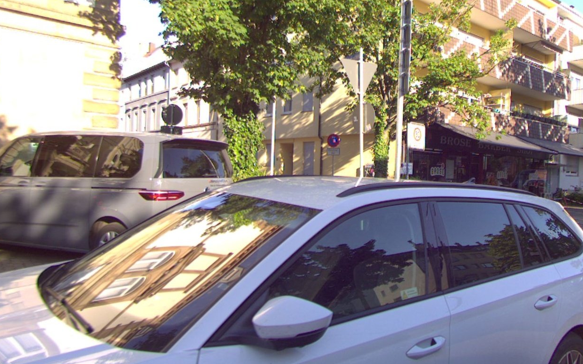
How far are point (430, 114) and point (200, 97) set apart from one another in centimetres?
982

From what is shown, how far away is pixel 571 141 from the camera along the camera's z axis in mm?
25444

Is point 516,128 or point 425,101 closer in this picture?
point 425,101

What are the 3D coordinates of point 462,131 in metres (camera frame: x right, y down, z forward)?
(6.55, -1.86, 17.32)

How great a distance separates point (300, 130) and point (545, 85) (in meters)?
13.3

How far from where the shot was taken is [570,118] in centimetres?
2588

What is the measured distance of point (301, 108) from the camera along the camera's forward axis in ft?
83.2

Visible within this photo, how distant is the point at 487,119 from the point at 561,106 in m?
15.1

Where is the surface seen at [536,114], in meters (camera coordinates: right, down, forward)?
(12.74, -3.40, 23.28)

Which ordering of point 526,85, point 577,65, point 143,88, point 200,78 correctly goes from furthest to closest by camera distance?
point 143,88
point 577,65
point 526,85
point 200,78

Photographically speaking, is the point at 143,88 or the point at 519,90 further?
the point at 143,88

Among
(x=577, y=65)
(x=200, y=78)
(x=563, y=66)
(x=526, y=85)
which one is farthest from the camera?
(x=577, y=65)

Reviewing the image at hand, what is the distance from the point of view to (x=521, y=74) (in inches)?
886

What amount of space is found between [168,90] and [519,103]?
2887 cm

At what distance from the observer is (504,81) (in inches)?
909

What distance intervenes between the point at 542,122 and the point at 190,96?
65.1 feet

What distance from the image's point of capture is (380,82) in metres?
18.0

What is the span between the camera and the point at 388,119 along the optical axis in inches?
787

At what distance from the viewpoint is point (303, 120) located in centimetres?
2514

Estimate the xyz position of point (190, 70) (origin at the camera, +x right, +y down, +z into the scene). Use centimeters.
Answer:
(-234, -253, 1122)

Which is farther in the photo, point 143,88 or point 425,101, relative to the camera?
point 143,88

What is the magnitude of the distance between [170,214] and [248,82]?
8.25 m

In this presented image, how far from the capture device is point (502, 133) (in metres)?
20.3
